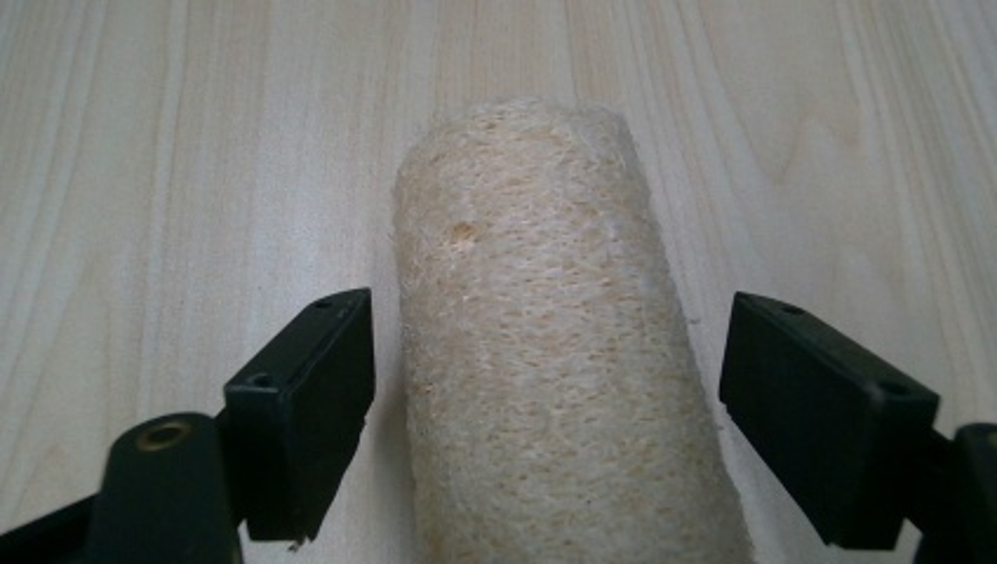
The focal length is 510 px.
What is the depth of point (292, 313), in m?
0.117
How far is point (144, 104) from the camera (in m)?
0.134
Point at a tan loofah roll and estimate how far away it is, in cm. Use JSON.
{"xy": [553, 353], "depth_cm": 6.7}
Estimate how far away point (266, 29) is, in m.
0.141
